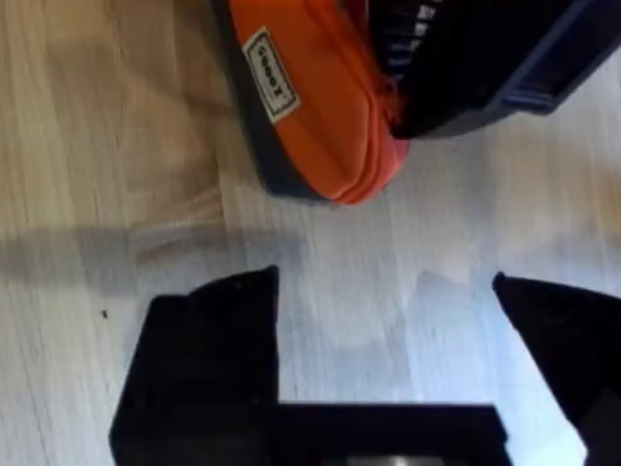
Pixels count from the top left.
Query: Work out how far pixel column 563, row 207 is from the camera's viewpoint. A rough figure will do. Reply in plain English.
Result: 303mm from the camera.
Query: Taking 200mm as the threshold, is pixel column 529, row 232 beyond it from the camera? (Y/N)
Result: Y.
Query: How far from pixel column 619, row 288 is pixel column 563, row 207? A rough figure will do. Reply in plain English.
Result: About 65mm, straight-line.
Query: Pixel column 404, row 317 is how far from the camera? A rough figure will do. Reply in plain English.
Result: Around 270mm.
